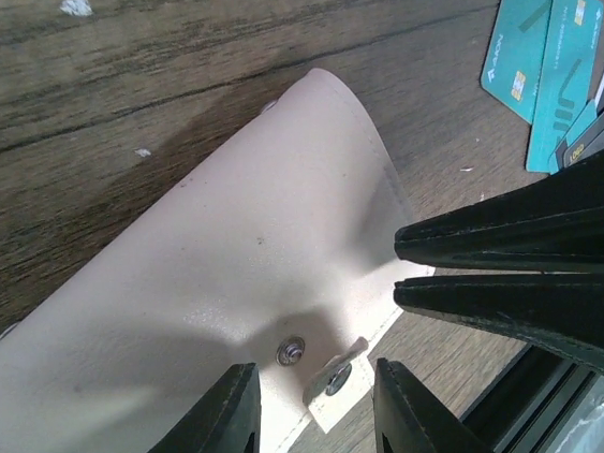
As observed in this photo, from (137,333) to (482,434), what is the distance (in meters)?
0.222

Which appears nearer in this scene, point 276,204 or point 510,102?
point 276,204

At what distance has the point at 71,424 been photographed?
8.0 centimetres

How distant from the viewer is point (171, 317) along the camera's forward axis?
0.087 m

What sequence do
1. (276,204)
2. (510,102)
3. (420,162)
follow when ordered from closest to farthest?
(276,204), (420,162), (510,102)

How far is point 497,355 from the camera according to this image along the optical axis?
8.43 inches

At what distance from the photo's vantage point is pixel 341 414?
11.9 centimetres

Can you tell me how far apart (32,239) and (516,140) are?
0.610ft

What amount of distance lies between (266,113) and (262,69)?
17 millimetres

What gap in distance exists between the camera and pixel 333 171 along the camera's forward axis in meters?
0.103

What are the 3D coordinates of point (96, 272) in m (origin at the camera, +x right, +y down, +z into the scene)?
(-0.040, 0.009, 0.083)

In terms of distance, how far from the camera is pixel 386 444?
0.083 metres

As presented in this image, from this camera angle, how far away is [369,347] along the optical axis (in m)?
0.123

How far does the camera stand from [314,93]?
3.95 inches

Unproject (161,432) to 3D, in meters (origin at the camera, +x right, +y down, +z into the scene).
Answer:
(-0.030, 0.044, 0.090)

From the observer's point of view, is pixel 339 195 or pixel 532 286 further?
pixel 339 195

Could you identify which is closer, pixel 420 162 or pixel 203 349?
pixel 203 349

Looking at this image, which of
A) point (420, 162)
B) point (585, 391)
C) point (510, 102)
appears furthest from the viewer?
point (585, 391)

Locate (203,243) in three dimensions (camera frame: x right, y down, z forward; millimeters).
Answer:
(-21, 4, 89)

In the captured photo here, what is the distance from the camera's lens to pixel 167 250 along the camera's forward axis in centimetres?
8.7

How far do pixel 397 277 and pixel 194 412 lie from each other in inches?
2.91

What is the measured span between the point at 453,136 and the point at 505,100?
0.037 m

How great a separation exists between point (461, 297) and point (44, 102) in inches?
3.65
